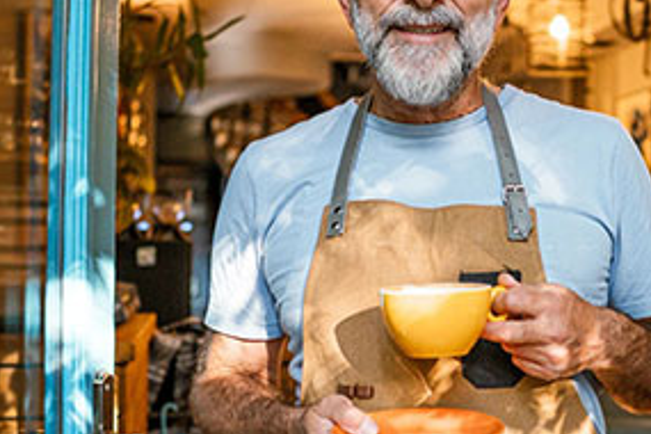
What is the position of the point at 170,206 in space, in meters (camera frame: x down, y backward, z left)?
(-0.04, -4.99, 0.66)

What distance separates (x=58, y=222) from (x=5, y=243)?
1.01 ft

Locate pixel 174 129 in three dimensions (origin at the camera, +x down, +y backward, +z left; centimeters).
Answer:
(-114, -1504, 194)

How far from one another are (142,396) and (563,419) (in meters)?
1.94

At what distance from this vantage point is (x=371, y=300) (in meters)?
1.46

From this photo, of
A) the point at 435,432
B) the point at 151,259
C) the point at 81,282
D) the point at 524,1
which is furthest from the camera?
the point at 524,1

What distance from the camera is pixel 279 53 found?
35.4 feet

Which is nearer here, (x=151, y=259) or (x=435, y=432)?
(x=435, y=432)

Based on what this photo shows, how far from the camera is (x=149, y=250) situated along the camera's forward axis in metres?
4.64

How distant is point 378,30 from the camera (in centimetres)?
144

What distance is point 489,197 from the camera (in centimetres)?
147

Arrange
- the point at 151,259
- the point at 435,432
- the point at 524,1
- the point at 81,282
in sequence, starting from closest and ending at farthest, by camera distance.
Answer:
the point at 435,432 → the point at 81,282 → the point at 151,259 → the point at 524,1

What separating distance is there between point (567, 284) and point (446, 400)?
0.71 feet

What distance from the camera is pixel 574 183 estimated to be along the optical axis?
1.47m

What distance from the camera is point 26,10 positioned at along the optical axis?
5.97ft

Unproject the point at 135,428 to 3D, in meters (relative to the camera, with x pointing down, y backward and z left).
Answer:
(0.55, -3.00, 0.49)

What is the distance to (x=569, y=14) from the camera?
609 centimetres

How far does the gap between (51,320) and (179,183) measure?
42.1 ft

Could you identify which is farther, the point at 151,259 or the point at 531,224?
the point at 151,259

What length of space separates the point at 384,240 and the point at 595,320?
0.31 metres

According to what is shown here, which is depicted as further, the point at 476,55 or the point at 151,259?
the point at 151,259

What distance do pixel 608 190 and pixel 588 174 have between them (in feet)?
0.11

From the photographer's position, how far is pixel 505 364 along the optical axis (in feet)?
4.67
